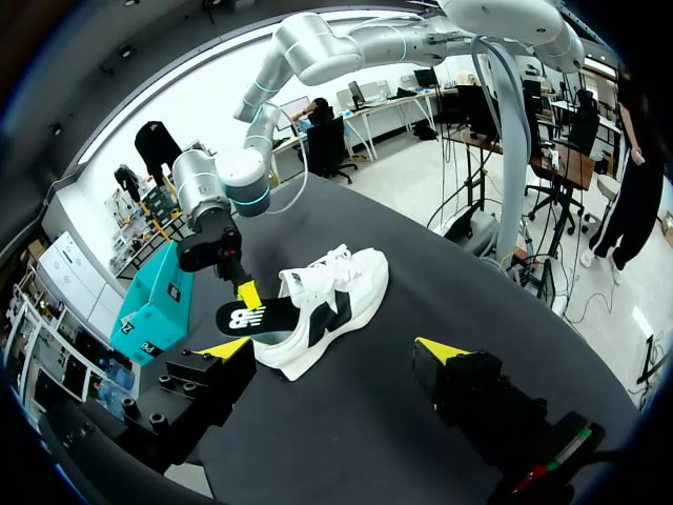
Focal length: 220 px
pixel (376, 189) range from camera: 90.4 inches
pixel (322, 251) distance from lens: 22.1 inches
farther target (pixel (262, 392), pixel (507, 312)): pixel (262, 392)
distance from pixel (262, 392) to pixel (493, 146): 46.6 inches
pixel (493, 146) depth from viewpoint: 28.0 inches
